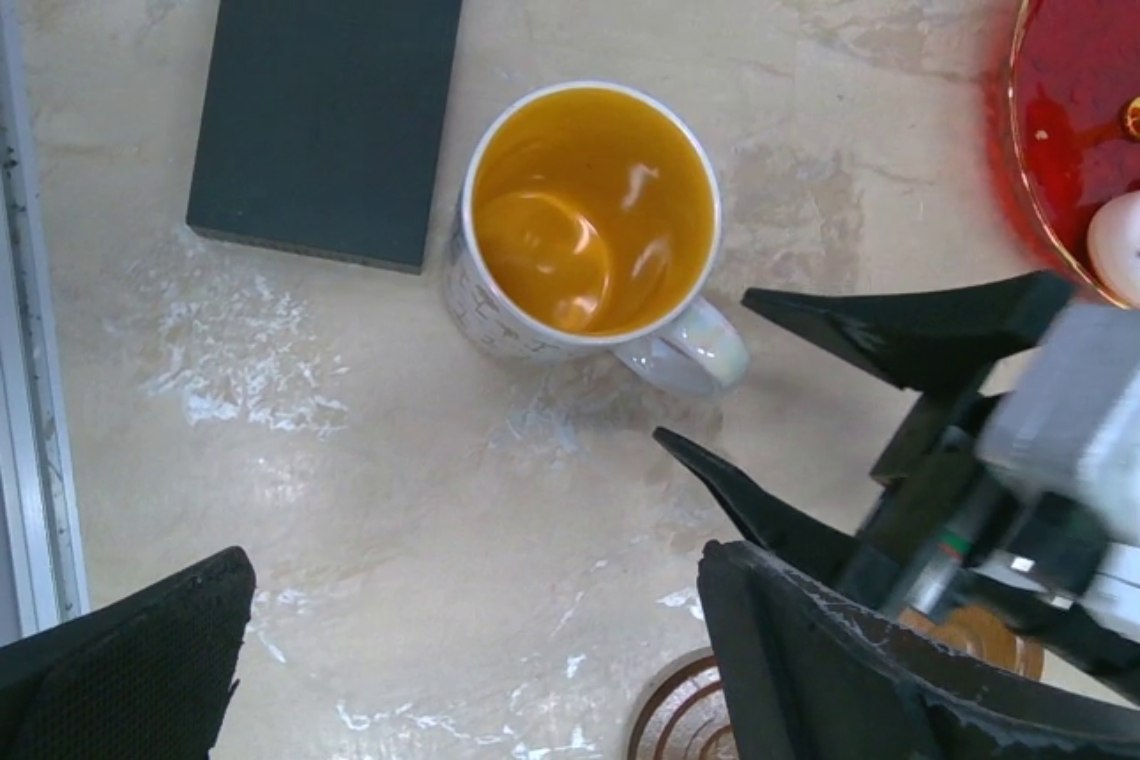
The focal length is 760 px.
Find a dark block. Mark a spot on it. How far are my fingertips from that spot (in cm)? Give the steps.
Where the fingertips would meet: at (489, 560), depth ≈ 14.8 cm
Dark block: at (324, 115), depth ≈ 32.4 cm
Ahead = object depth - fingertip depth = 32.4 - 14.8 = 17.6 cm
Right of the fingertips ≈ -8.0 cm
Down from the fingertips ≈ -16.0 cm
Distance = √(ahead² + right² + down²) = √(17.6² + (-8.0)² + (-16.0)²) = 25.1 cm
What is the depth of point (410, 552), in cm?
35.8
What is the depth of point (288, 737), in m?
0.350
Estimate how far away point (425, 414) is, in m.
0.358
